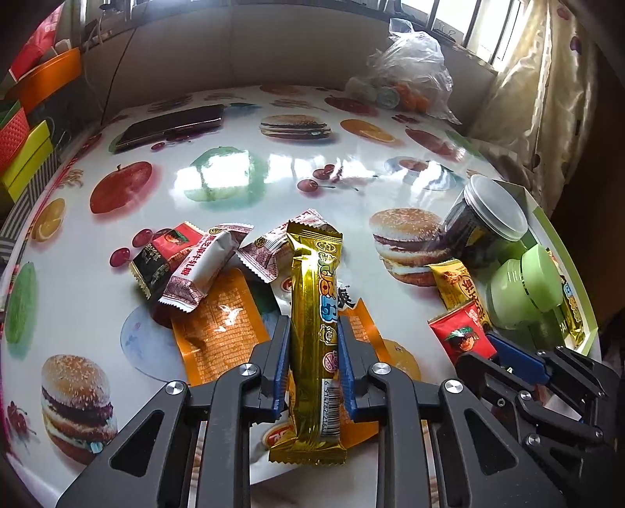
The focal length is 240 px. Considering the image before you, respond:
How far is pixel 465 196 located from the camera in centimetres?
16.4

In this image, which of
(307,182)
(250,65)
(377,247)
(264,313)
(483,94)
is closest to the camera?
(264,313)

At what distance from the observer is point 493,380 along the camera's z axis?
87mm

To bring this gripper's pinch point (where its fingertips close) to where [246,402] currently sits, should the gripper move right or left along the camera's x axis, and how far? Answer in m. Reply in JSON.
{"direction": "left", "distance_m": 0.021}

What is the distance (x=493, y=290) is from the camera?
0.157 meters

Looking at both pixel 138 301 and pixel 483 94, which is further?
pixel 483 94

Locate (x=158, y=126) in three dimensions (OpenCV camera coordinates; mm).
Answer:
(-215, -193, 248)

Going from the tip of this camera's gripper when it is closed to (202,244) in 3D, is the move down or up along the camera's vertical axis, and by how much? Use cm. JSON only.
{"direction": "up", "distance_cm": 4.6}

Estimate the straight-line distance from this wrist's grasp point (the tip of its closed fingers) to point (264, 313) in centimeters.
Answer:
3.0

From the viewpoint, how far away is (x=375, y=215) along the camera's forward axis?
0.202 m

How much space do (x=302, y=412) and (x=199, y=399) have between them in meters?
0.046

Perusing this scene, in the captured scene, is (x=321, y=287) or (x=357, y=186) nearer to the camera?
(x=321, y=287)

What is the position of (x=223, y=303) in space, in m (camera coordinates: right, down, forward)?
(-0.052, 0.024, 0.135)

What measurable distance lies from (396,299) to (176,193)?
0.669 ft

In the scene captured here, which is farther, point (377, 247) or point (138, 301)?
point (377, 247)

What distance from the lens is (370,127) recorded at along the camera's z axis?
312 millimetres

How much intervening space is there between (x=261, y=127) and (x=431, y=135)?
0.292 metres

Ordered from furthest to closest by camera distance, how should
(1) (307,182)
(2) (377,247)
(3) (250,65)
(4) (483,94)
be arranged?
(4) (483,94) > (3) (250,65) > (1) (307,182) > (2) (377,247)

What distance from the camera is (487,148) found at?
0.486 m

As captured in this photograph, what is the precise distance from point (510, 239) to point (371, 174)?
154 mm

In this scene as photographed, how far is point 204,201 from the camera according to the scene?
186 millimetres

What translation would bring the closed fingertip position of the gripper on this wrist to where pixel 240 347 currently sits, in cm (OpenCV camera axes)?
(-3.8, 1.1, -1.0)

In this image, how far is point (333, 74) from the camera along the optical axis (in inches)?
16.38

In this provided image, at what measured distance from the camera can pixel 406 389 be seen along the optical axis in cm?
6.6

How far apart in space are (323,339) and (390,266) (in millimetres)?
94

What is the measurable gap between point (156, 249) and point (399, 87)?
48.5 centimetres

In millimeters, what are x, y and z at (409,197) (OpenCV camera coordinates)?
(101, -67, 225)
